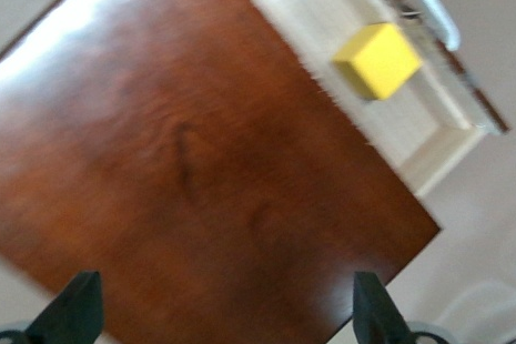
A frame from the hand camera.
In reality, the small bright yellow cube is 6.0 centimeters wide.
The small bright yellow cube appears at a camera distance of 37.1 centimeters.
